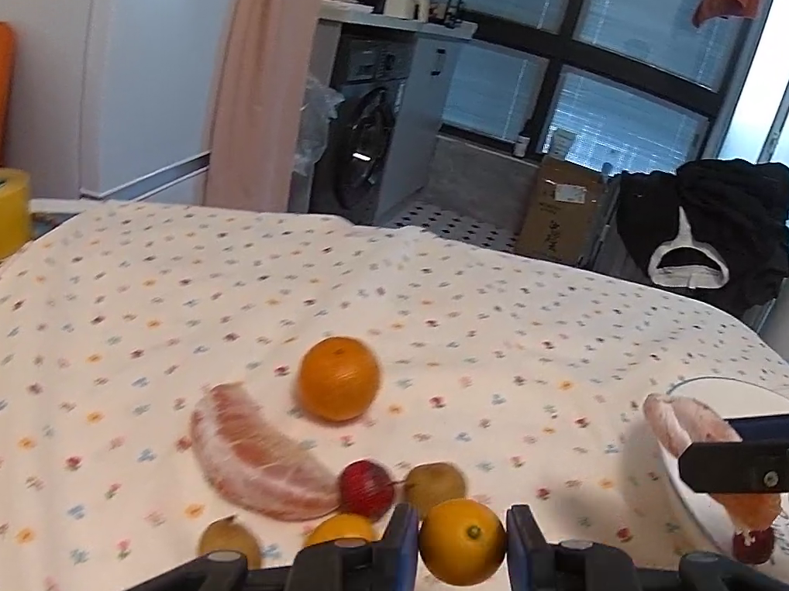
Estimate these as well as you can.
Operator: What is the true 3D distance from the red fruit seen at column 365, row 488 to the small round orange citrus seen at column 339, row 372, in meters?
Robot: 0.066
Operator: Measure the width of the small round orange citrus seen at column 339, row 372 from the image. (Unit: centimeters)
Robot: 4.1
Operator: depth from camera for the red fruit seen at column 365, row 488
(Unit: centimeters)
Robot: 23.5
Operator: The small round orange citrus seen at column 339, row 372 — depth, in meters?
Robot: 0.275
